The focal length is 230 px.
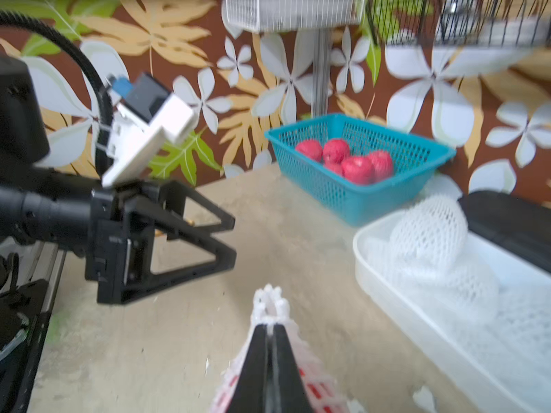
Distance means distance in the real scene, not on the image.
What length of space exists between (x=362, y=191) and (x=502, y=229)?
0.193 metres

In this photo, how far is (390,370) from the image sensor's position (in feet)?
0.872

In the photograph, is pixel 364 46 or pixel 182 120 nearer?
pixel 182 120

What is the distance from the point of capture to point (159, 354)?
11.35 inches

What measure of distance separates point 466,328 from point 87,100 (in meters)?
0.690

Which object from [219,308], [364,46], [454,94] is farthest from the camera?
[364,46]

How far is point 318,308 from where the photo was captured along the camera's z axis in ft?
1.076

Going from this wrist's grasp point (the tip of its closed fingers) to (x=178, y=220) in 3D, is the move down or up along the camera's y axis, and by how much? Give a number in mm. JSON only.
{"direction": "up", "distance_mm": 41}

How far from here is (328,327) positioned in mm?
306

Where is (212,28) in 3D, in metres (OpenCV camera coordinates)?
(-0.144, -0.376, 0.521)

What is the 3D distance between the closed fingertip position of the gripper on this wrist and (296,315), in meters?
0.244

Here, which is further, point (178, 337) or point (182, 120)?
point (178, 337)

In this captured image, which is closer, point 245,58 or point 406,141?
point 406,141

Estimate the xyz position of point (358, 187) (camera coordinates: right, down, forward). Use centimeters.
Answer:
(13.0, -2.8, 37.1)

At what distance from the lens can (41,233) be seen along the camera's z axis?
16.6 cm

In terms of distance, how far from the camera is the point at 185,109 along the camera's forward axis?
0.592 feet

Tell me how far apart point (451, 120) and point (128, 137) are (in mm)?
558

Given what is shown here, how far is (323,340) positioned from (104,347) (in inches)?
11.18

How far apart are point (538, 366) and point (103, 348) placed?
482 millimetres

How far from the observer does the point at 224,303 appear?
13.37 inches

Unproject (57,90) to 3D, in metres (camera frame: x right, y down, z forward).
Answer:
(-0.420, -0.208, 0.430)

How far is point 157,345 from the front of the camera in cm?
29.6

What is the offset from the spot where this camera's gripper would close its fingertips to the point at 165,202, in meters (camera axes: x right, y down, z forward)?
(-0.108, -0.054, 0.134)

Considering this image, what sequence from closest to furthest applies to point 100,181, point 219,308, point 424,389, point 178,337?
point 100,181 → point 424,389 → point 178,337 → point 219,308

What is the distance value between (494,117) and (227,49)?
556mm

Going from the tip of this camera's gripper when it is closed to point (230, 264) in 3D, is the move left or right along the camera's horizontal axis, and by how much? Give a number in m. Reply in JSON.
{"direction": "left", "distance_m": 0.031}

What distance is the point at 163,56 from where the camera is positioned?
1.623 feet
